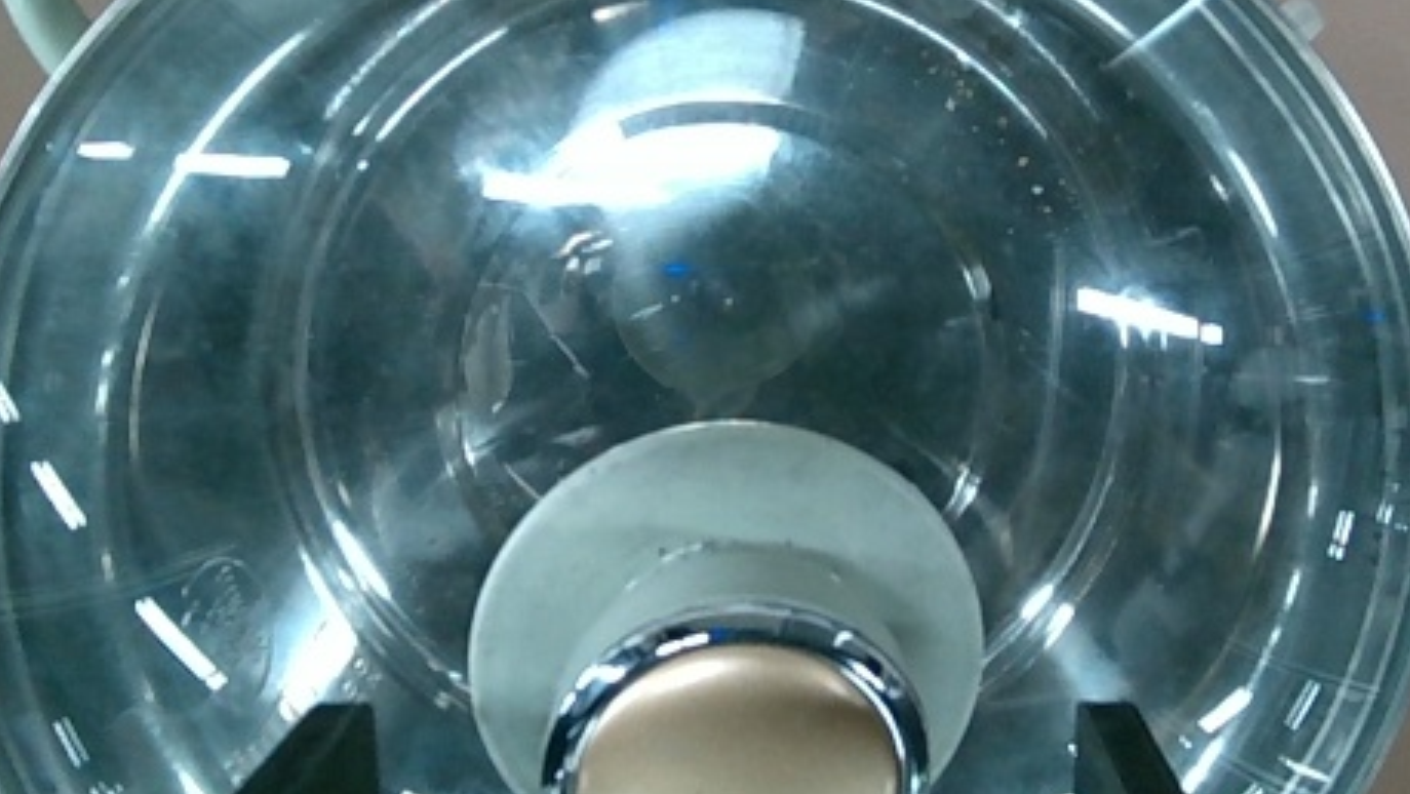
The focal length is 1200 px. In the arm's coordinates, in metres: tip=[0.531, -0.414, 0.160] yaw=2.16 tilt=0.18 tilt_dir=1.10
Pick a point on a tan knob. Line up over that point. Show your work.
Tan knob: pixel (737, 773)
Spot straight below the gripper: (729, 729)
Error right in the image ≈ 0.000 m
Error up in the image ≈ 0.013 m, after correcting for the viewing angle (in raw pixels, the point is below the landing spot)
Image right, in the arm's axes = (cos(yaw), sin(yaw)) = (cos(2.16), sin(2.16)) = (-0.556, 0.831)
Image up, in the arm's axes = (-sin(yaw), cos(yaw)) = (-0.831, -0.556)
Move = error right × image right + error up × image up = 0.000 × (-0.556, 0.831) + 0.013 × (-0.831, -0.556) = (-0.011, -0.007) m
Goal = tip + move = (0.531, -0.414) + (-0.011, -0.007) = (0.520, -0.421) m
Distance to move = √((-0.011)² + (-0.007)²) = 0.013 m
Lined up already (within 0.02 m)? 0.013 < 0.02, so yes
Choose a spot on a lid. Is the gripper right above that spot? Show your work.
Lid: pixel (614, 109)
Spot straight below the gripper: (729, 729)
Error right in the image ≈ -0.016 m
Error up in the image ≈ 0.077 m
Image right, in the arm's axes = (cos(yaw), sin(yaw)) = (cos(2.16), sin(2.16)) = (-0.556, 0.831)
Image up, in the arm's axes = (-sin(yaw), cos(yaw)) = (-0.831, -0.556)
Move = error right × image right + error up × image up = -0.016 × (-0.556, 0.831) + 0.077 × (-0.831, -0.556) = (-0.055, -0.056) m
Goal = tip + move = (0.531, -0.414) + (-0.055, -0.056) = (0.476, -0.470) m
Distance to move = √((-0.055)² + (-0.056)²) = 0.078 m
Lined up (within 0.02 m)? 0.078 ≥ 0.02, so no
